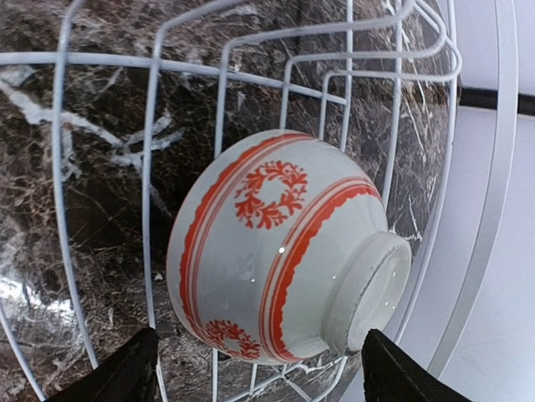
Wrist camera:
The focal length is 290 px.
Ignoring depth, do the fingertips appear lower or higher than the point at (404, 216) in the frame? lower
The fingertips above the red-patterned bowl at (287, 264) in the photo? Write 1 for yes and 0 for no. 0
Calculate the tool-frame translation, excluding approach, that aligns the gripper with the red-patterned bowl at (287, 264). right: 8 mm; up: 33 mm
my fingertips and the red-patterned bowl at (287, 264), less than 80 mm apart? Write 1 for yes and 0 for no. 1
